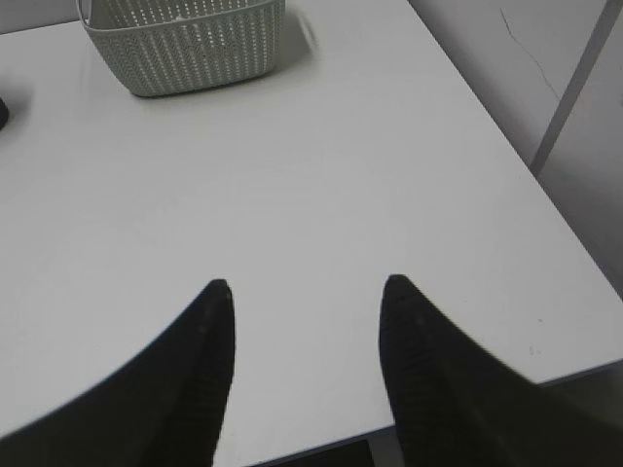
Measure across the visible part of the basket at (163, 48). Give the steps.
Real span ≈ 17.2 cm
Edge pixels: (96, 48), (278, 48)
Span in pixels = 278 - 96 = 182 px
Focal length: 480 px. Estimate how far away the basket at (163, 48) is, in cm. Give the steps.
Depth = focal length × real span / span in pixels = 480 × 17.2 / 182 = 45.4 cm
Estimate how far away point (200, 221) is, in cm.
40.0
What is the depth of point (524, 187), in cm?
40.2
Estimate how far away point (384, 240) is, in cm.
37.8
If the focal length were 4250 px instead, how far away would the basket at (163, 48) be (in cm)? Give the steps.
Depth = focal length × real span / span in pixels = 4250 × 17.2 / 182 = 401.6 cm
